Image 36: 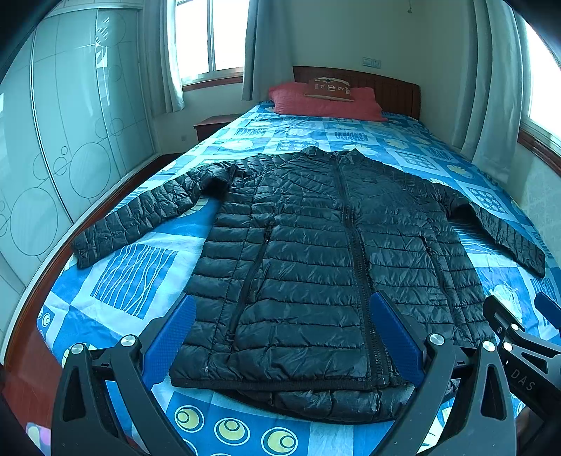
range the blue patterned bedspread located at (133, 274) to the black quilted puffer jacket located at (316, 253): 315 mm
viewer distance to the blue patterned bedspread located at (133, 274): 306 mm
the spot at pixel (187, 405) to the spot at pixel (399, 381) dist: 234 mm
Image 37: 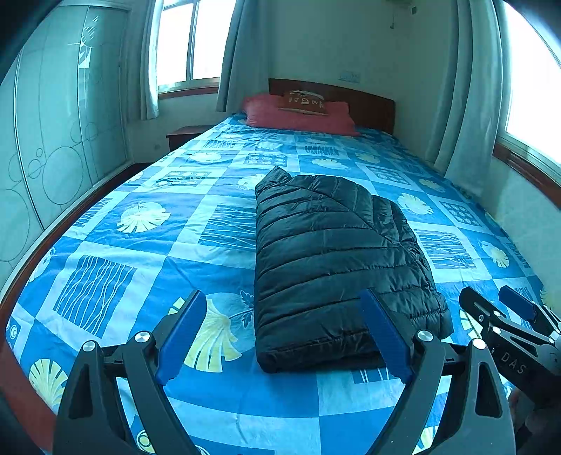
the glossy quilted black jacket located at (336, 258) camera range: 243 mm
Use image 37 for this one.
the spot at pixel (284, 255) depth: 268 mm
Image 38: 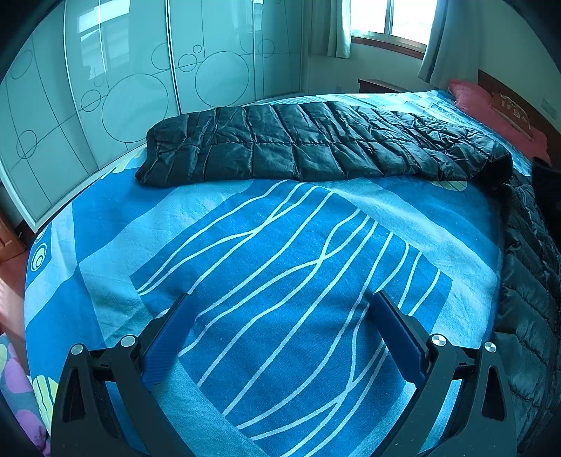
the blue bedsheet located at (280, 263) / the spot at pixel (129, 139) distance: 1602 mm
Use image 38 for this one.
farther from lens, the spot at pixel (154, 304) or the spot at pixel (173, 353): the spot at pixel (154, 304)
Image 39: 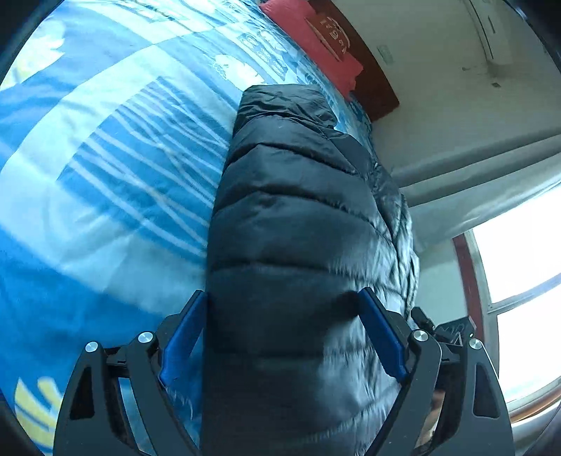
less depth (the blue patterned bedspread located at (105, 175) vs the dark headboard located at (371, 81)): the blue patterned bedspread
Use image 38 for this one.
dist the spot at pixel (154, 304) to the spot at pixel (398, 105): 588 mm
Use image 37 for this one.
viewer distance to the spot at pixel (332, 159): 853 mm
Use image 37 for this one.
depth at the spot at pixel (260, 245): 309 mm
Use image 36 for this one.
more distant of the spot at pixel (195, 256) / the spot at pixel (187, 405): the spot at pixel (195, 256)
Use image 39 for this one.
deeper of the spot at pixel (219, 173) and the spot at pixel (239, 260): the spot at pixel (219, 173)
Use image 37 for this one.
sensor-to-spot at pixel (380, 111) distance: 1536 mm
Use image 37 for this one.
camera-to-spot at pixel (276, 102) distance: 1368 mm
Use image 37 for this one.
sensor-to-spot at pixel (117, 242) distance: 333 mm
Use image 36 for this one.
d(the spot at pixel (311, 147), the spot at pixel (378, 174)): 230 mm
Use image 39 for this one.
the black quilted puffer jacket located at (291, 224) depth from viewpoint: 119 mm
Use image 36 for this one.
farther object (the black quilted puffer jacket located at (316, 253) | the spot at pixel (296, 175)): the spot at pixel (296, 175)
